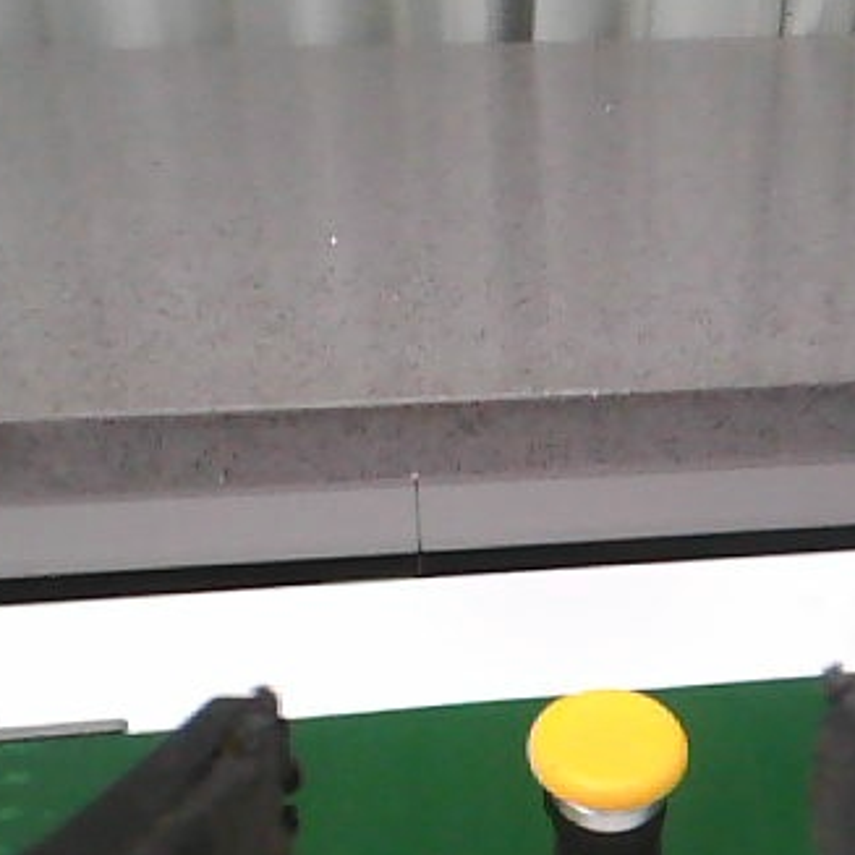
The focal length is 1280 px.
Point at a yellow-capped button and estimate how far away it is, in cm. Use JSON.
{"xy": [607, 749], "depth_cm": 31.1}
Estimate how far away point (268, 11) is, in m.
1.053
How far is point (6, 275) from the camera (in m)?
0.661
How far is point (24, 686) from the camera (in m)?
0.537
